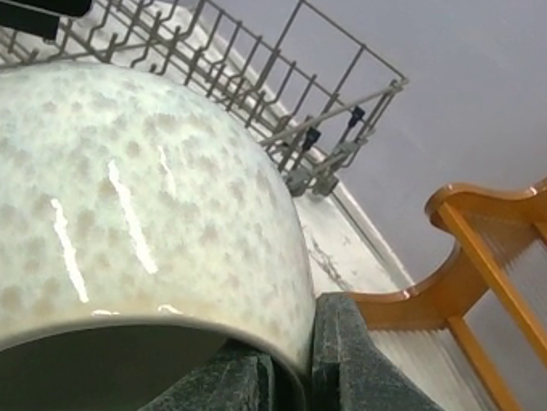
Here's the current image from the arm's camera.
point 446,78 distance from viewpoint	66.8 centimetres
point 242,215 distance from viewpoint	11.6 centimetres
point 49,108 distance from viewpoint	11.3 centimetres
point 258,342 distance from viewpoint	10.6 centimetres
